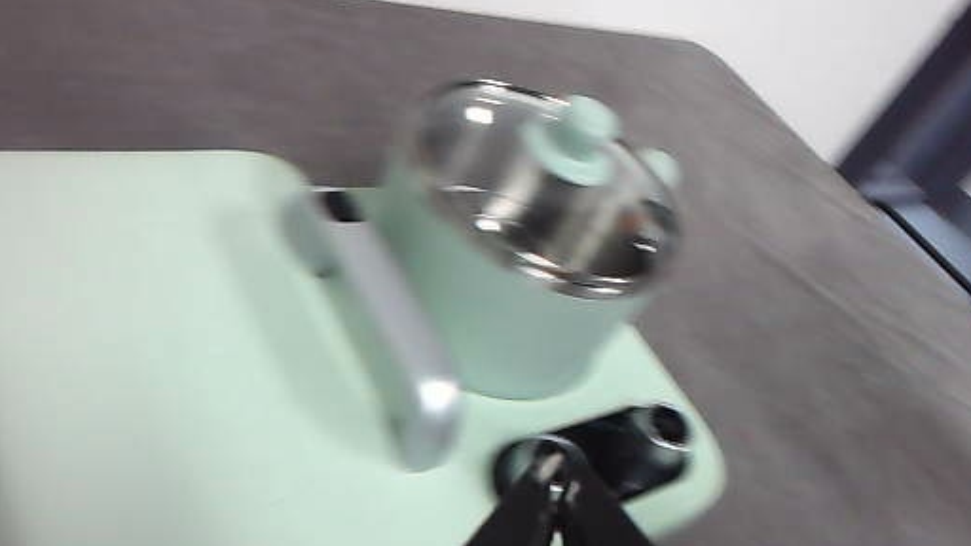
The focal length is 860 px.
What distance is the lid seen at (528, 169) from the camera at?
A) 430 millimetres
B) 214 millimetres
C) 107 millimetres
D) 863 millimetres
A

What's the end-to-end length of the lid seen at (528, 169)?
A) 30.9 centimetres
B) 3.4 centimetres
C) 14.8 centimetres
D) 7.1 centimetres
C

